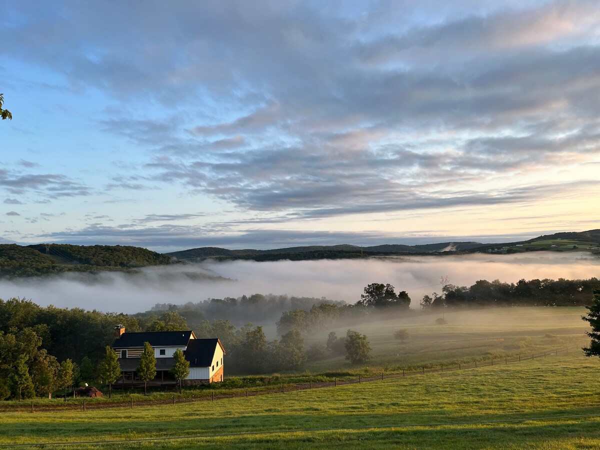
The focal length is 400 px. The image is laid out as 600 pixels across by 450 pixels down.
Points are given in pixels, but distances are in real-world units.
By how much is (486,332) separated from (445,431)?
6949cm

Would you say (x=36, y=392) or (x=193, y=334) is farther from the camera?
(x=193, y=334)

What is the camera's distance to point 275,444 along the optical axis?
15.8 m

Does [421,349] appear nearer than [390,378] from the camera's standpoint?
No

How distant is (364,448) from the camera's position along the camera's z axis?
1491 cm

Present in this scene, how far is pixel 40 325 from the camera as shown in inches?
2456

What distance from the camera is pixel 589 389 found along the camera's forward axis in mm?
29844

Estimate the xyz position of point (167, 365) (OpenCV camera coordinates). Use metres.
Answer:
(-17.72, 18.79, 53.25)

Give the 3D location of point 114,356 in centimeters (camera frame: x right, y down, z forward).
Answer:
(-2137, 1520, 4584)

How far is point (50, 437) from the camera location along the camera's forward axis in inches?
751

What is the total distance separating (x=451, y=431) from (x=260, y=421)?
33.6 ft

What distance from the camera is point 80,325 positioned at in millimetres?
68875

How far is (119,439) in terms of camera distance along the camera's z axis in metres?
18.1

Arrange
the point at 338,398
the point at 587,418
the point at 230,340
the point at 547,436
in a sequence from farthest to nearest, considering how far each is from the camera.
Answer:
the point at 230,340, the point at 338,398, the point at 587,418, the point at 547,436

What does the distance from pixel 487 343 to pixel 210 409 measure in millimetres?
52192

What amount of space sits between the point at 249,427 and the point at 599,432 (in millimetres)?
15610

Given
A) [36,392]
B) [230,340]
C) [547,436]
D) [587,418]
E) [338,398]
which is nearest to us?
[547,436]

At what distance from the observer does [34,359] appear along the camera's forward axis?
46.8 m

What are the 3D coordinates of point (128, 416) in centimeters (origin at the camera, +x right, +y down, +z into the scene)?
(-1146, 1280, 2653)

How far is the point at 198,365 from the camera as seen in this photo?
168 feet

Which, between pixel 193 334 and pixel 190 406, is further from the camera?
pixel 193 334

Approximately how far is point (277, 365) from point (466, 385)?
129ft

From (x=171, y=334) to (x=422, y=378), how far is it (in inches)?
1363
